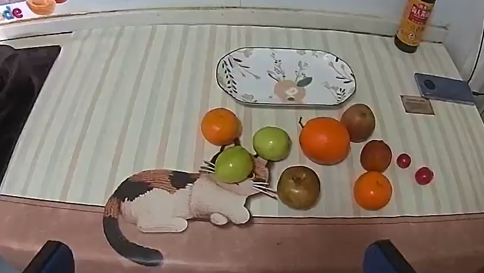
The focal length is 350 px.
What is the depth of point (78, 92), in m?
0.68
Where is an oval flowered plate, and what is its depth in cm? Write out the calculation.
Position in the image: (244, 85)
Edges: (215, 76), (356, 78)
Size in the image = sqrt((356 - 215)^2 + (78 - 76)^2) = 141 px
Actual size: about 27.9 cm
Distance from the camera = focal length * actual size / size in the image = 350 * 27.9 / 141 = 69.3 cm
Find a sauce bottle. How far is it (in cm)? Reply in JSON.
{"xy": [417, 11], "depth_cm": 64.6}
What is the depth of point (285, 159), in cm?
57.5
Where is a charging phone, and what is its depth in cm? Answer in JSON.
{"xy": [444, 89], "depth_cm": 65.9}
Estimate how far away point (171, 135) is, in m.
0.61
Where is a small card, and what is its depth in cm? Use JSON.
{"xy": [417, 105], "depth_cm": 64.1}
